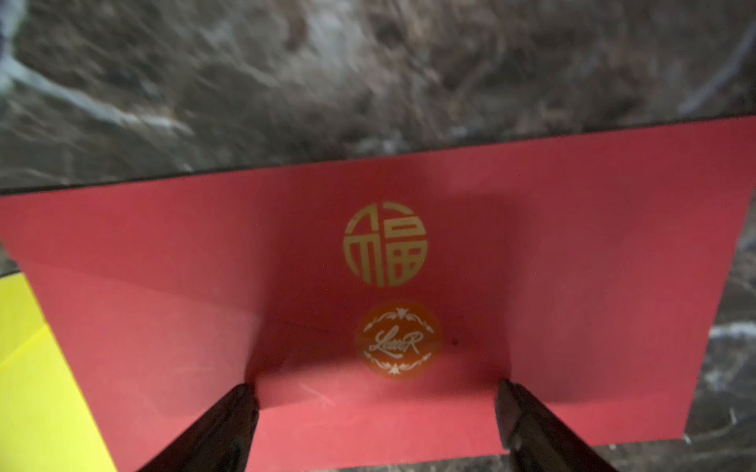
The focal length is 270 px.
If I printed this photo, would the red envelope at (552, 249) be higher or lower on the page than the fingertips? Higher.
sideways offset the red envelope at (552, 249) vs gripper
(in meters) Right by 0.056 meters.
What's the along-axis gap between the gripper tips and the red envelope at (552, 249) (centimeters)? 1.2 centimeters.
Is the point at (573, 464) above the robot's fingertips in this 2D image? No.
